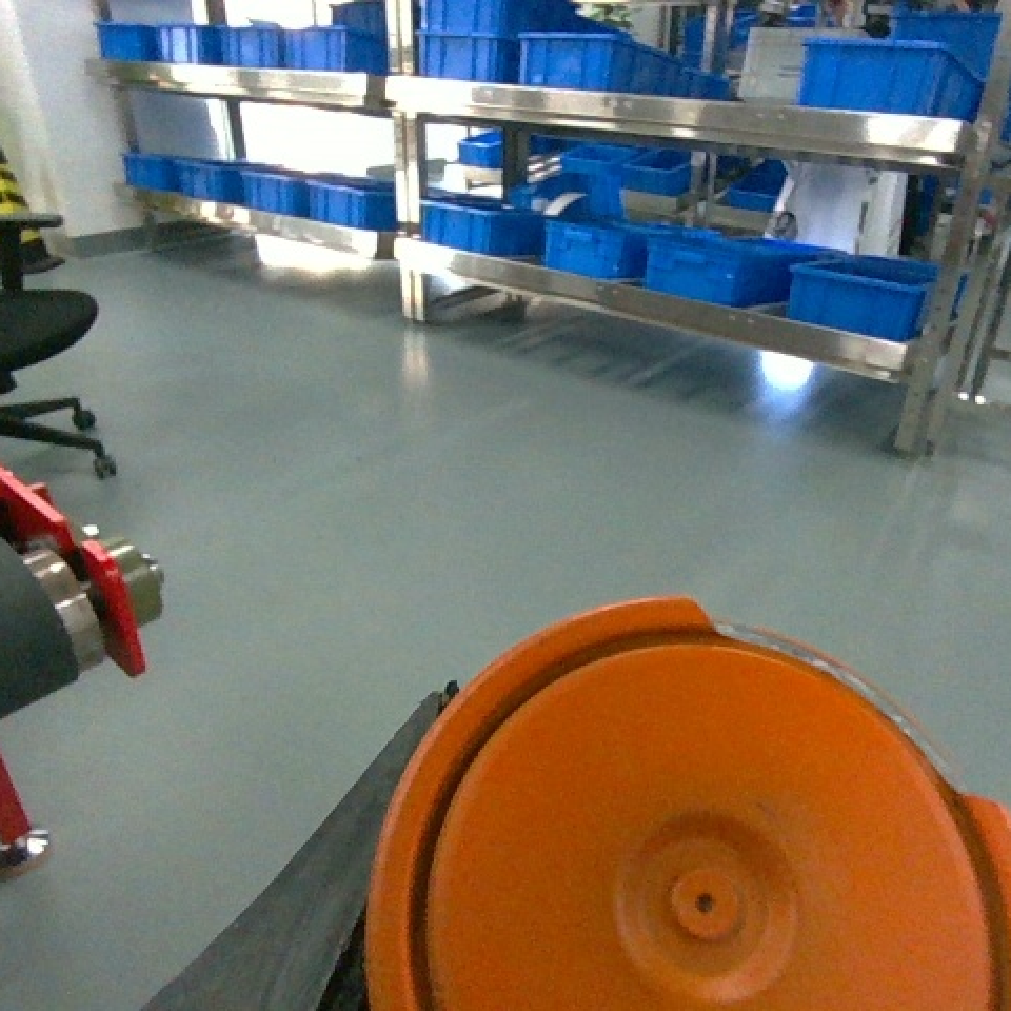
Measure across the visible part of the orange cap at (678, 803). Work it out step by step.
True size ≈ 5.4 cm
Edges: (390, 803), (997, 803)
Size in the image = 997 − 390 = 607 px
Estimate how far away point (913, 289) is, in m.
2.237
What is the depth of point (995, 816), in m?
0.074
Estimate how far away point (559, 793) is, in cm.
6.8
